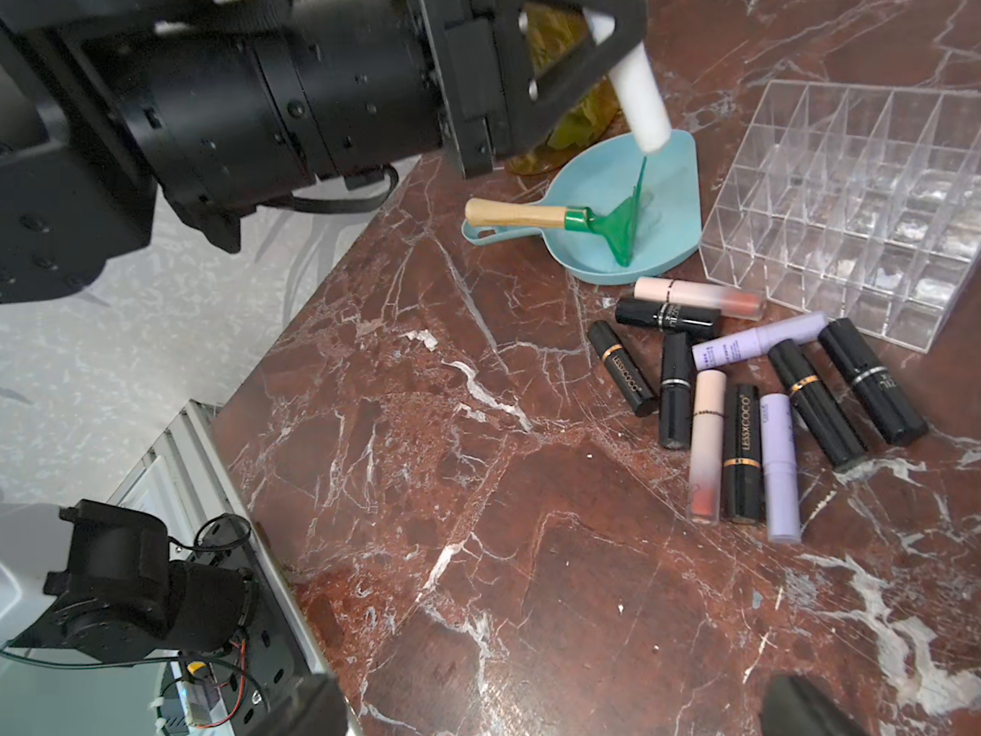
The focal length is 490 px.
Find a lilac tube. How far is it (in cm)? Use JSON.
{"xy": [776, 420], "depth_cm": 28.7}
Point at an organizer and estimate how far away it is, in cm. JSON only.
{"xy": [867, 252], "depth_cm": 30.2}
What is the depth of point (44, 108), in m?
0.154
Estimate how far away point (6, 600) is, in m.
0.274
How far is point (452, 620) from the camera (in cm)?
34.5
